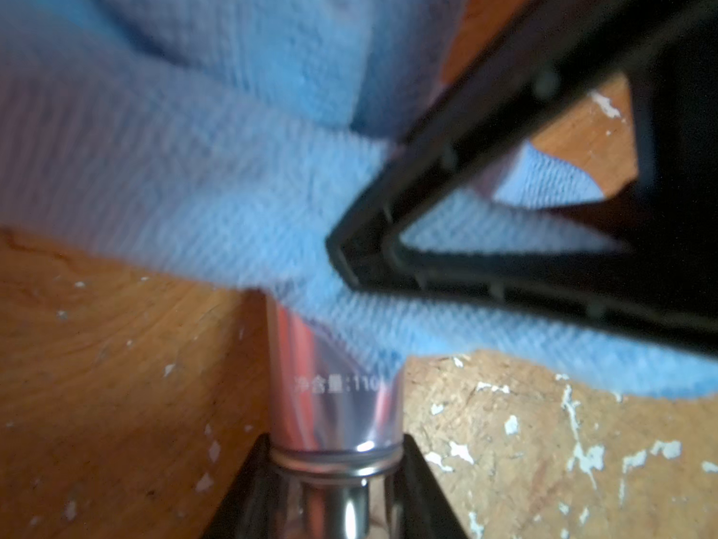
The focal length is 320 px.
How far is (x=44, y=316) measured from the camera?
8.1cm

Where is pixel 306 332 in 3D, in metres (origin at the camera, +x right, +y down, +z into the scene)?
(-0.013, 0.014, 0.079)

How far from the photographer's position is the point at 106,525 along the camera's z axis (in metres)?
0.079

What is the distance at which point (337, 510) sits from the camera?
0.070 metres

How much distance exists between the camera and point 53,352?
80 millimetres

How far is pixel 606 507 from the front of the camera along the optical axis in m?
0.128

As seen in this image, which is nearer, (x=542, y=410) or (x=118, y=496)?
(x=118, y=496)

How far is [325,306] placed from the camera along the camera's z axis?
73mm

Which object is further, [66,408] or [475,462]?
[475,462]

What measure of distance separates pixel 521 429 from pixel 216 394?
106mm

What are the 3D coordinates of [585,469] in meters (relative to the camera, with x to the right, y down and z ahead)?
(0.083, 0.070, 0.127)

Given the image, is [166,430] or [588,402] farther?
[588,402]

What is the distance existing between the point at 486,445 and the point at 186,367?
4.03 inches

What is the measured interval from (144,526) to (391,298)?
88mm

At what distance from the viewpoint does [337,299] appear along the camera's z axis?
73mm

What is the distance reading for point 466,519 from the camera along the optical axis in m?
0.111

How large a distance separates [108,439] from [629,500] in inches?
7.13

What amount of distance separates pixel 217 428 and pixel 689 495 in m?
0.185

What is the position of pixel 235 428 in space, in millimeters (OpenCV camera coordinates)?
(-36, 44, 92)

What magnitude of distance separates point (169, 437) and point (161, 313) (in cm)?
3.3

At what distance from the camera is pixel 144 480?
0.273 ft
